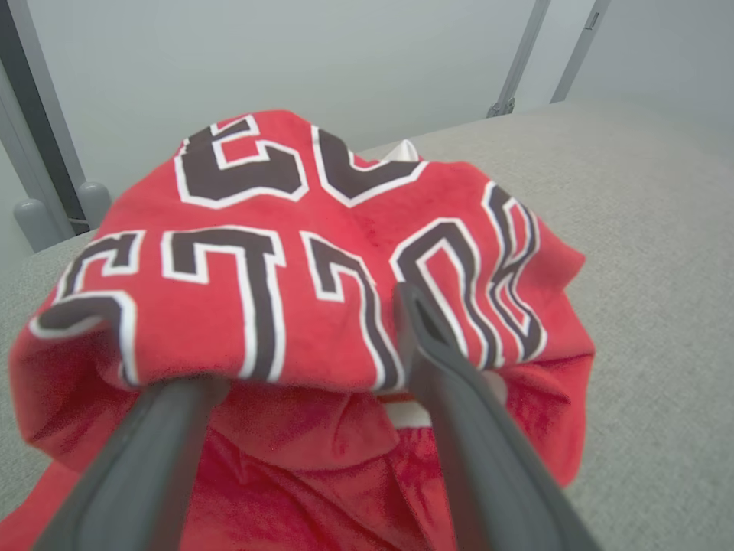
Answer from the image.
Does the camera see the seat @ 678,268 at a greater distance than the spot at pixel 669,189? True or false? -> false
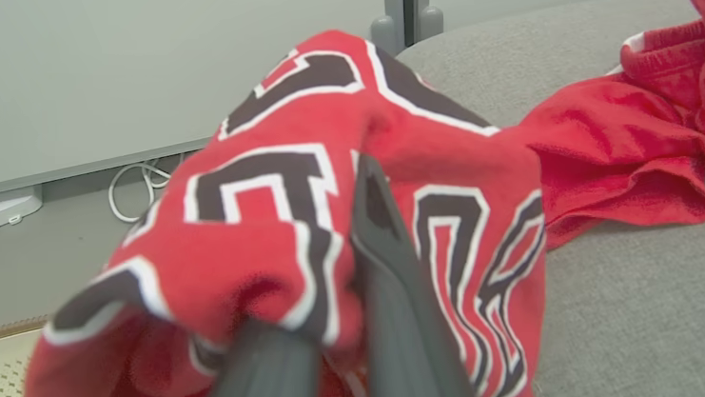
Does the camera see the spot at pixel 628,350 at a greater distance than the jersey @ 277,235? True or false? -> true
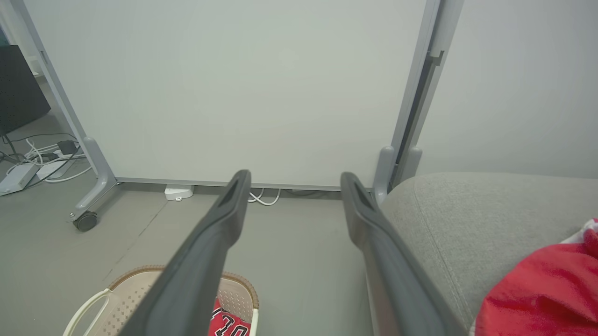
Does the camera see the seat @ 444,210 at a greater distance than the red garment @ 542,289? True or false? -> true
